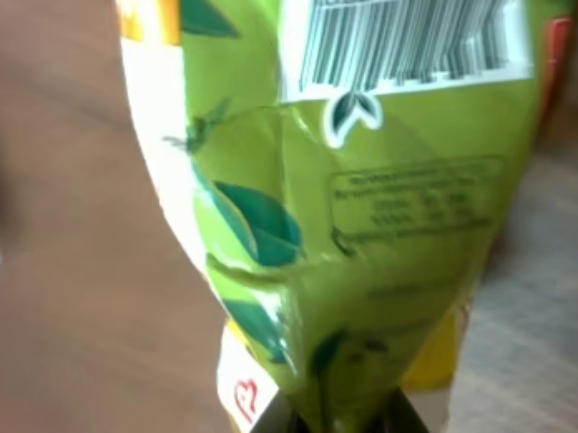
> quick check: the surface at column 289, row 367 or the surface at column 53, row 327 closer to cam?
surface at column 289, row 367
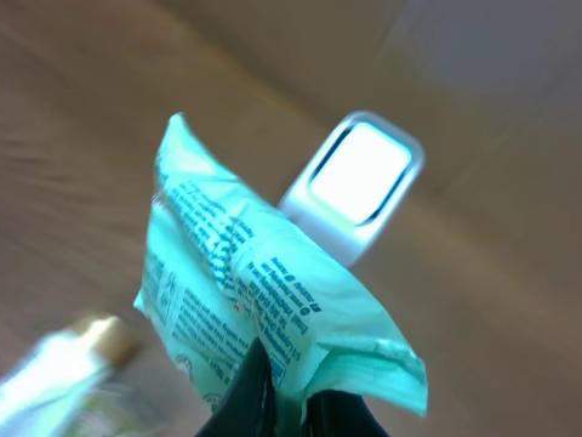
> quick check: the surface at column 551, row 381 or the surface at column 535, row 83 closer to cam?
surface at column 535, row 83
